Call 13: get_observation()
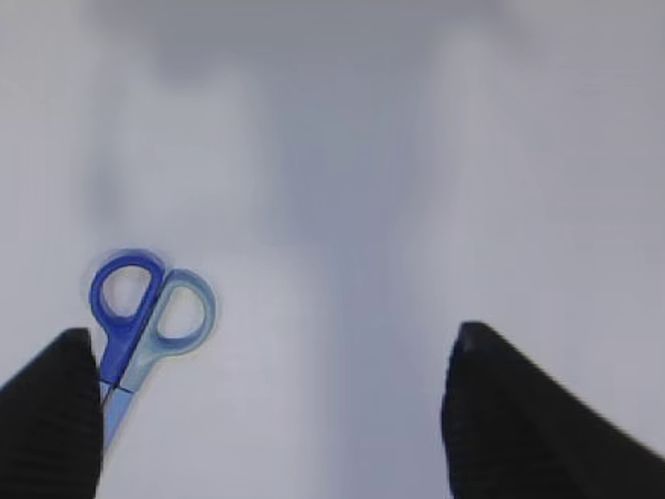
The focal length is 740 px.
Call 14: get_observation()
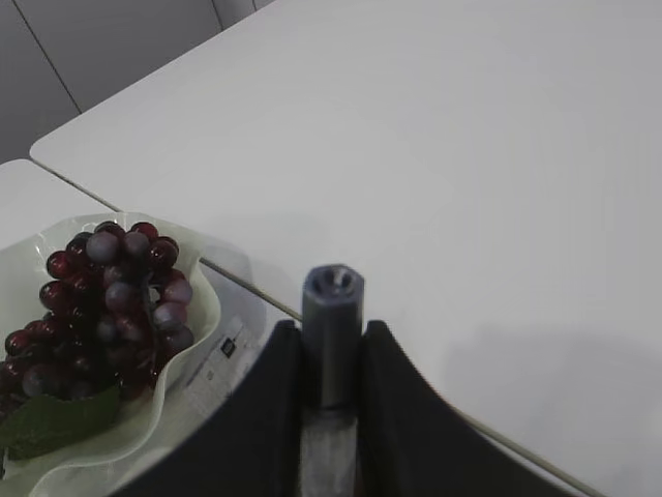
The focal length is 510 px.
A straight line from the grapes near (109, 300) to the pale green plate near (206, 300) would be 5.5 cm long.
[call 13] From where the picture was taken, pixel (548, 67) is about 31.4 cm away.
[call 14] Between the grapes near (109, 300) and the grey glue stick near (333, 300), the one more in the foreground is the grey glue stick.
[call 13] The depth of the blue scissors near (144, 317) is 31.3 cm.
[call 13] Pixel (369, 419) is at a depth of 33.3 cm.
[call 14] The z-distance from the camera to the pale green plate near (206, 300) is 31.7 cm.
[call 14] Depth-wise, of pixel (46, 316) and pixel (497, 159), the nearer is pixel (46, 316).
